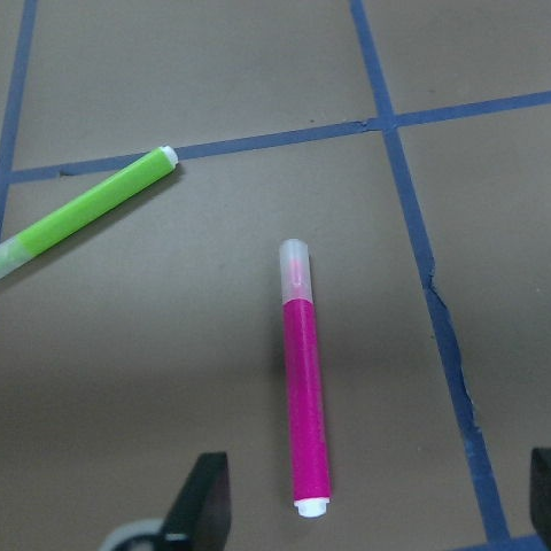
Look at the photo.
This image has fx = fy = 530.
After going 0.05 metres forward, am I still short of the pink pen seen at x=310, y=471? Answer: Yep.
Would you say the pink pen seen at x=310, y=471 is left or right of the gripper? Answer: Left.
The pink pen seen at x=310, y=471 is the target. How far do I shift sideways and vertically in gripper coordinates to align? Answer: Left: 0.024 metres / down: 0.033 metres.
